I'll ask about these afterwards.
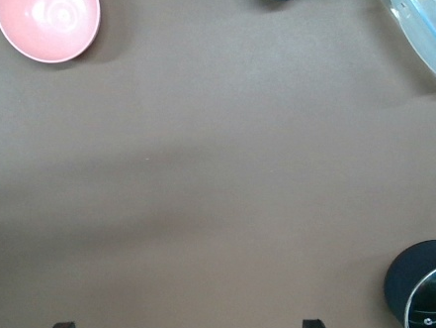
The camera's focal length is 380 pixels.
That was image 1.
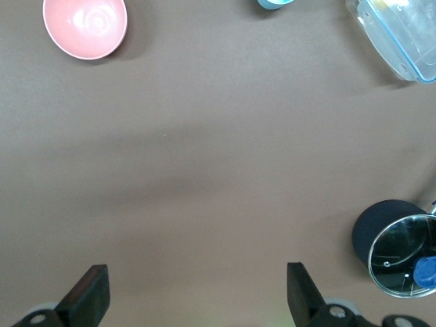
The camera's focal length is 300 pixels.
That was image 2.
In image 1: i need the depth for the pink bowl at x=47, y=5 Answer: approximately 20.8 inches
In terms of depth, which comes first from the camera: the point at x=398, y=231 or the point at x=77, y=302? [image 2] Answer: the point at x=77, y=302
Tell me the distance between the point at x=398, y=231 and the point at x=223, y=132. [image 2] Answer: approximately 15.2 inches
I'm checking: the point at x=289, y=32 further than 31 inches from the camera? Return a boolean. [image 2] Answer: false
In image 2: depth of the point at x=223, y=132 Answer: approximately 22.6 inches
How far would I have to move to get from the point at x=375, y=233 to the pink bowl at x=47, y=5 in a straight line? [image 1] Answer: approximately 23.0 inches
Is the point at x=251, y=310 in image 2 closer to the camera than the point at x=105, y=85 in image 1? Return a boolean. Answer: false
